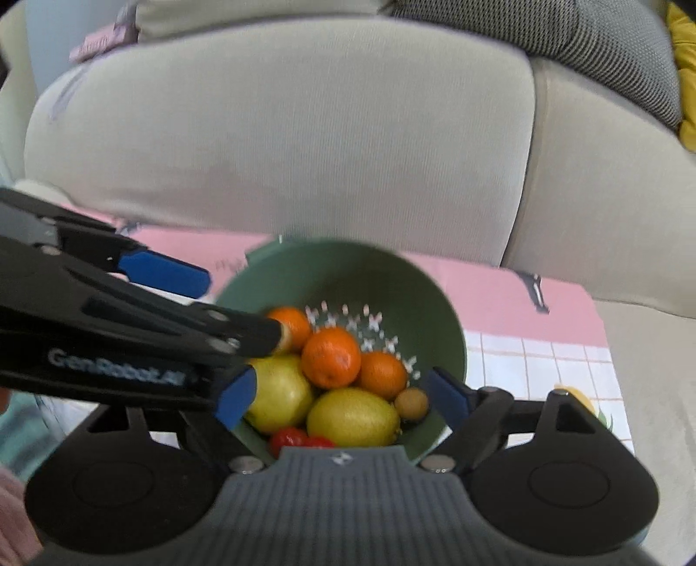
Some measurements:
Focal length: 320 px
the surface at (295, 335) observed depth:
26 centimeters
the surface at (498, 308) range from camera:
33 centimeters
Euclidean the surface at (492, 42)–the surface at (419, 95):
14 centimeters
